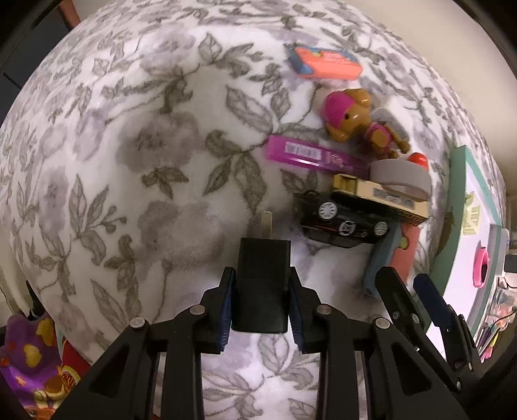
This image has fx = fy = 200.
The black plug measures 3 centimetres across.
